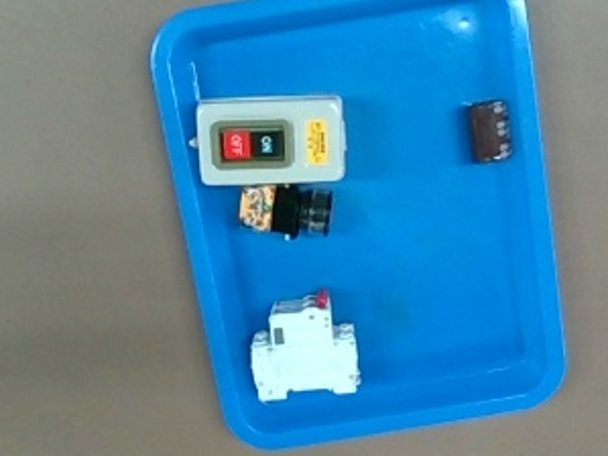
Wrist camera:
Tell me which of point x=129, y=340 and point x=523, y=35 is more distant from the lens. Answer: point x=129, y=340
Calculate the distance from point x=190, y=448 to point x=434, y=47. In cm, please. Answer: 36.6
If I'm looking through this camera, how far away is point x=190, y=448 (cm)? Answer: 63.8
